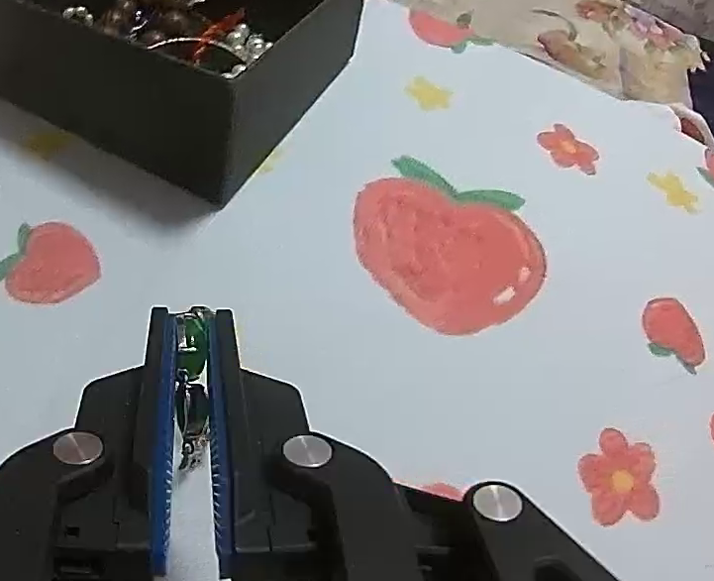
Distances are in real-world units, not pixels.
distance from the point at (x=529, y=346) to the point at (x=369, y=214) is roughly 78 millimeters
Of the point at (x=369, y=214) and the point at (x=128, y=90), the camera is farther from the point at (x=369, y=214).
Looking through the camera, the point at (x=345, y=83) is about 279 millimeters away.
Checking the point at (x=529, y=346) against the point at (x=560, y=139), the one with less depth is the point at (x=529, y=346).
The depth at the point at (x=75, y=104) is 206 millimeters.
